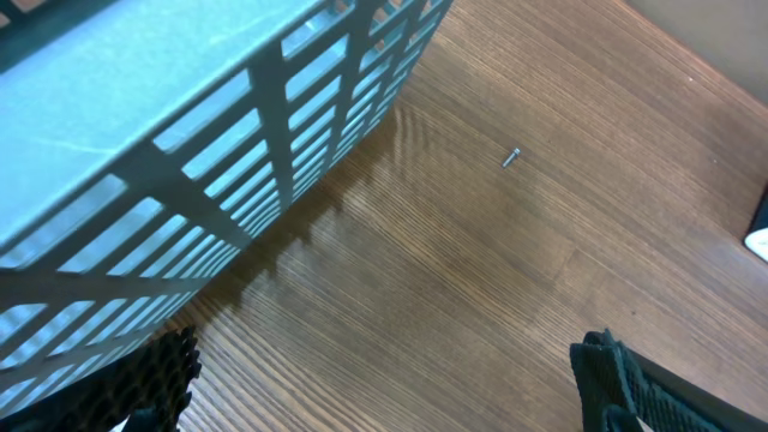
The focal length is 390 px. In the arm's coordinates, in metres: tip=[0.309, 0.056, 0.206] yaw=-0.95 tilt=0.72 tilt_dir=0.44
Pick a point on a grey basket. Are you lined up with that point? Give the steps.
Grey basket: pixel (148, 190)
Spot straight below the gripper: (339, 327)
Offset right in the image ≈ -0.059 m
Offset up in the image ≈ 0.039 m
Image right, in the arm's axes = (cos(yaw), sin(yaw)) = (cos(-0.95), sin(-0.95)) = (0.582, -0.813)
Image up, in the arm's axes = (-sin(yaw), cos(yaw)) = (0.813, 0.582)
Move = offset right * image right + offset up * image up = -0.059 * (0.582, -0.813) + 0.039 * (0.813, 0.582) = (-0.003, 0.071) m
Target = tip + move = (0.309, 0.056) + (-0.003, 0.071) = (0.306, 0.127) m
Distance to move = sqrt((-0.003)^2 + 0.071^2) = 0.071 m
Lined up (within 0.02 m)? 0.071 >= 0.02, so no
